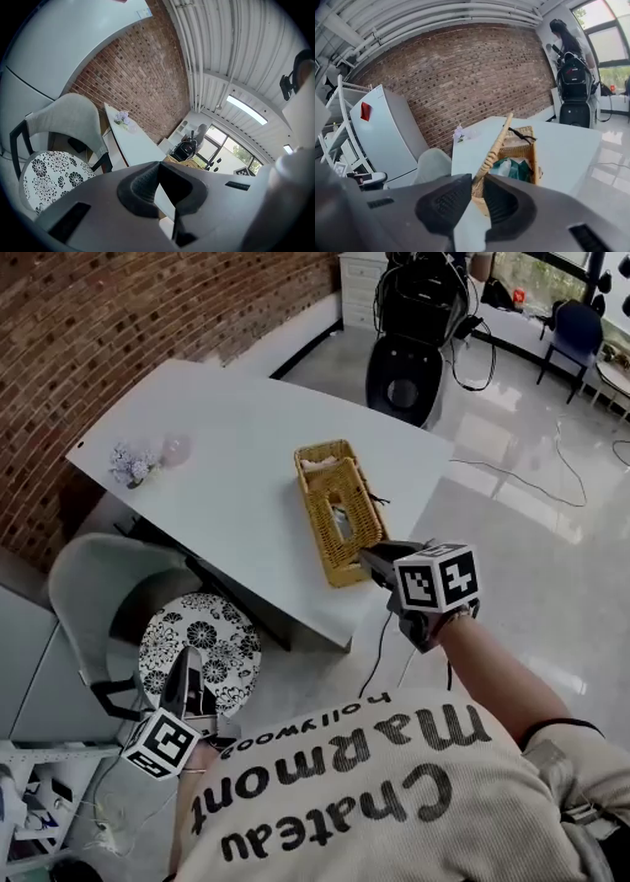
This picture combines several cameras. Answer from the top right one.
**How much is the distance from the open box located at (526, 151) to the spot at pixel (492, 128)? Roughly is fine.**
approximately 0.6 meters

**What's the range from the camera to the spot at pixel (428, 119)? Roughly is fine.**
approximately 1.3 meters

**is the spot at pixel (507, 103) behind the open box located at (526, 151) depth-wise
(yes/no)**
yes

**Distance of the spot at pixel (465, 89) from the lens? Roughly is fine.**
approximately 1.4 meters

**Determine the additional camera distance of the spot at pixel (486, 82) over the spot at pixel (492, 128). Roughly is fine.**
approximately 0.6 meters

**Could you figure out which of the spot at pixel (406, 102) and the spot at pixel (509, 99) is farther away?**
the spot at pixel (509, 99)

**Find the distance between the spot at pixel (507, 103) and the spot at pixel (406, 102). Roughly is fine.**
approximately 1.6 meters

